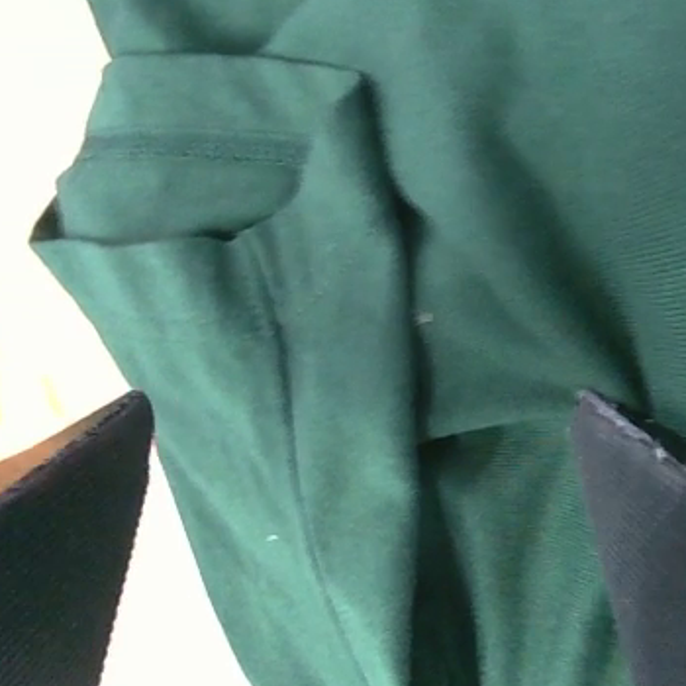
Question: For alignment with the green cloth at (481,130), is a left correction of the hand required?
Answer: no

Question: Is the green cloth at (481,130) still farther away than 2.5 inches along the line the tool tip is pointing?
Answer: no

